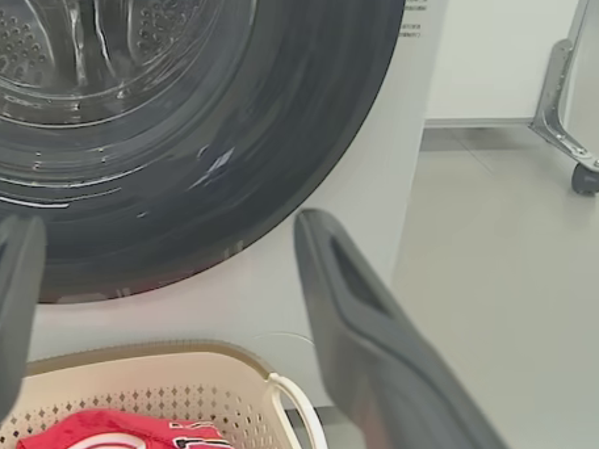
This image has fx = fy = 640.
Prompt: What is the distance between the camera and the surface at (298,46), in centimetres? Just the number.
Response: 45.9

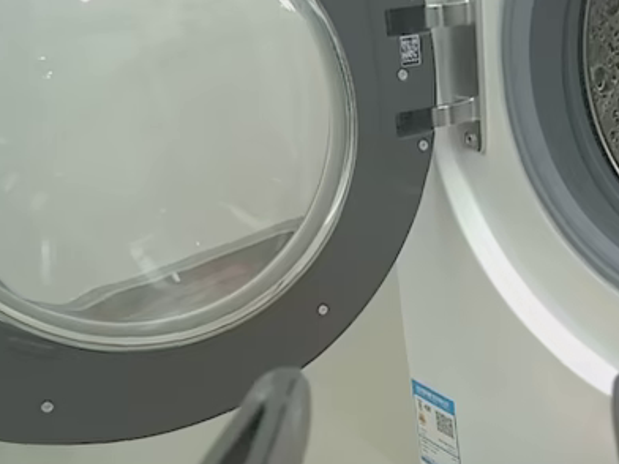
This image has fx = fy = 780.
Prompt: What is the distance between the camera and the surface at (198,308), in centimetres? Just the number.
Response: 53.1

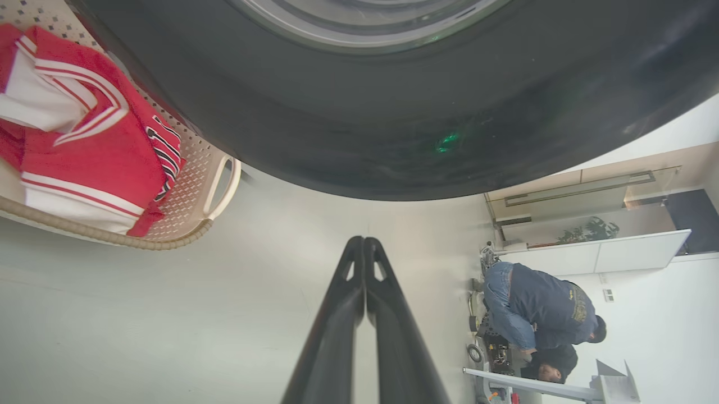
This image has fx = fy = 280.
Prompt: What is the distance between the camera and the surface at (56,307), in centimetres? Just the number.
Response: 29.0

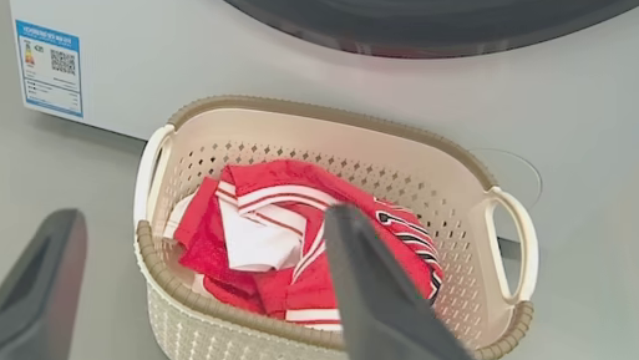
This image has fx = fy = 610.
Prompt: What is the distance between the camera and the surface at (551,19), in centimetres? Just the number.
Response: 45.3

